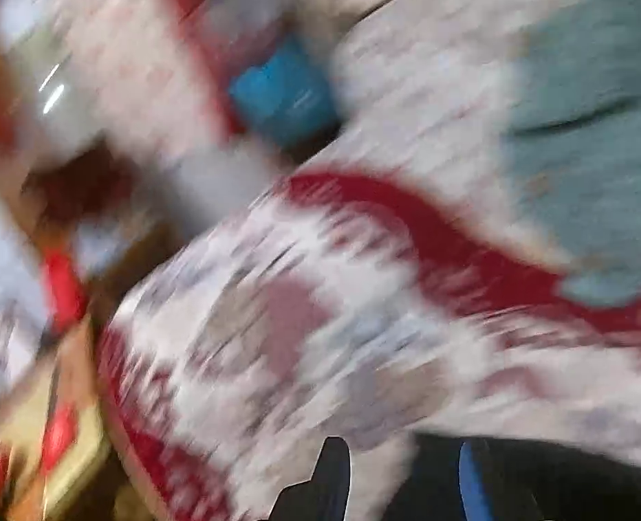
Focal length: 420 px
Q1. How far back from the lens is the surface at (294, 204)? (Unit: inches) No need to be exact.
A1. 23 in from the camera.

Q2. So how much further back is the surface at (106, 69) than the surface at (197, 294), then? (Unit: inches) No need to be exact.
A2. Roughly 22 in.

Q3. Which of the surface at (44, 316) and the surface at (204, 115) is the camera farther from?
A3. The surface at (44, 316), I'd say.

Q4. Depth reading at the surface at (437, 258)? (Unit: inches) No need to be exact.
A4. It's about 19 in away.

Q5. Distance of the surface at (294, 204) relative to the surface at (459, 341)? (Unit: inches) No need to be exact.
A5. roughly 12 in

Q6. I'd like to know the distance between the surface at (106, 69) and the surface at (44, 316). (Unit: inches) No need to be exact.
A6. It's about 32 in.

